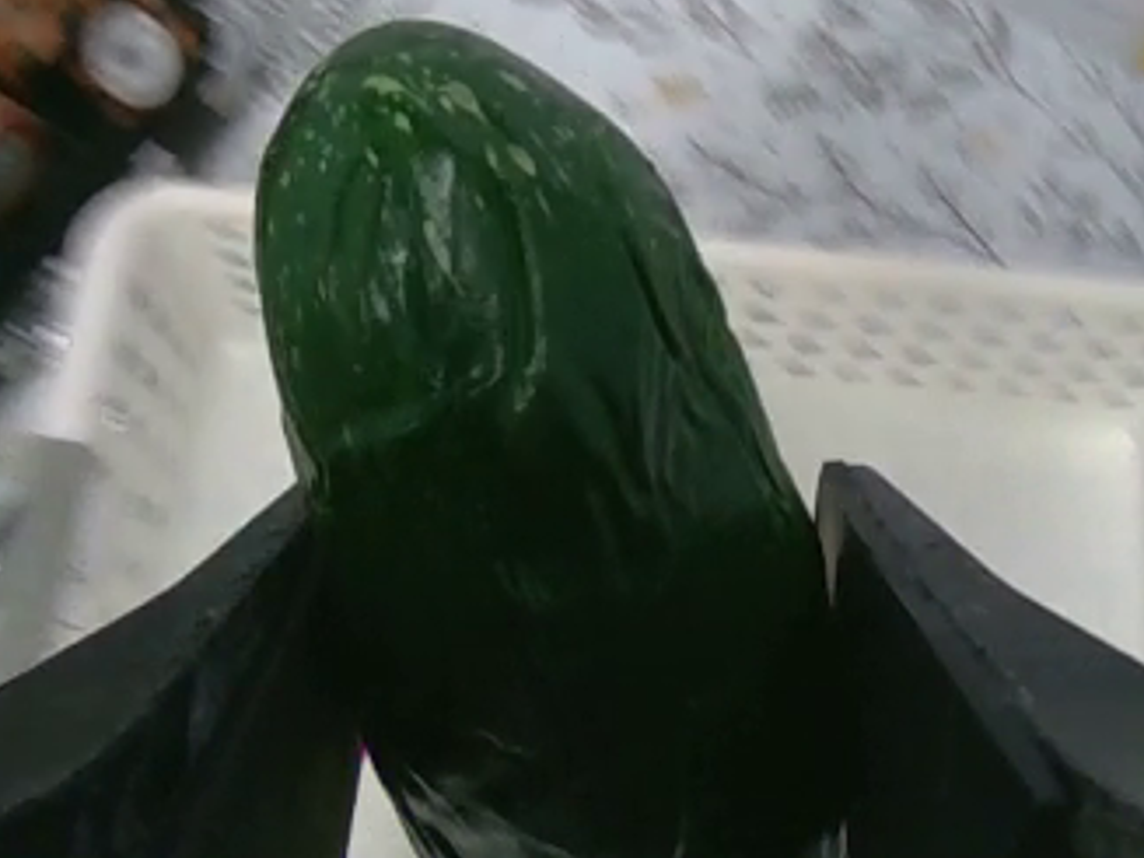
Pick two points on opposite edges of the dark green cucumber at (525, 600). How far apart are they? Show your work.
Real size ≈ 3.9 cm
Opposite edges: (339, 641), (814, 538)
Size in the image = √((814 − 339)² + (641 − 538)²) = 486 px
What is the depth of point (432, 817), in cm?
12.1
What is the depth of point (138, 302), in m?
0.370
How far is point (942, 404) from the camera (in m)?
0.430
